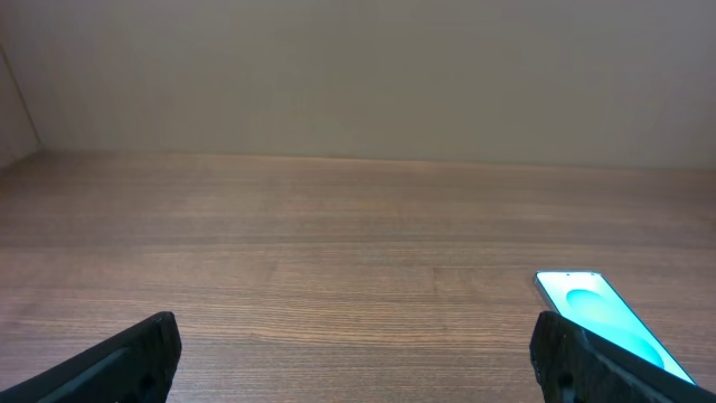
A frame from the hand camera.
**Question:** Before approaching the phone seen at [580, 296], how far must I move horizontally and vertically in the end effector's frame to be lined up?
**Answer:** 8.5 inches right; 6.4 inches down

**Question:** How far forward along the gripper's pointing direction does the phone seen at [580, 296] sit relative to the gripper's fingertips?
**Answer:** approx. 8.0 inches

